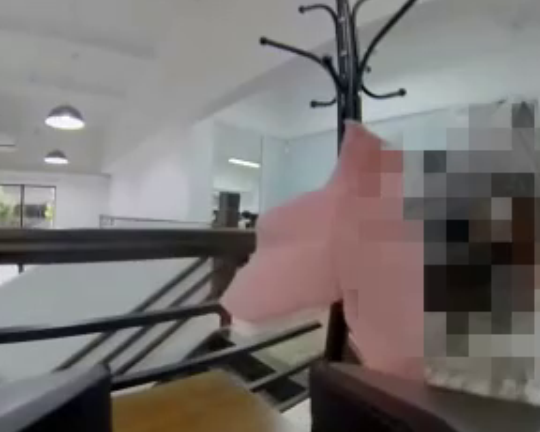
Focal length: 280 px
depth of the black coat stand @ 340,38: 2 ft
the point at 137,4 z distance from camera: 9 ft
the point at 149,331 camera range: 7 ft
the point at 150,250 camera depth: 2 ft
measured distance the black coat stand @ 340,38 to the point at 152,2: 11 ft
closer to viewer the point at 214,55 vs the point at 12,123: the point at 214,55
the point at 152,2 distance from viewpoint: 9 ft
